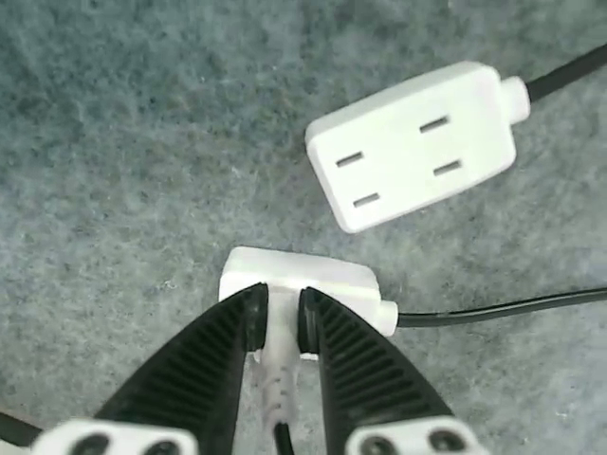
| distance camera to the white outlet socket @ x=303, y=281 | 13.5 cm. |
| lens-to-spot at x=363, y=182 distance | 10.9 cm. |
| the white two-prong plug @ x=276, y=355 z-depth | 12.0 cm. |
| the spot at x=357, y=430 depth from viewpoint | 8.0 cm. |
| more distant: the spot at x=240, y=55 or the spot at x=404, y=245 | The spot at x=404, y=245. |
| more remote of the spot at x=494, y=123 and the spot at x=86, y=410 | The spot at x=86, y=410. |
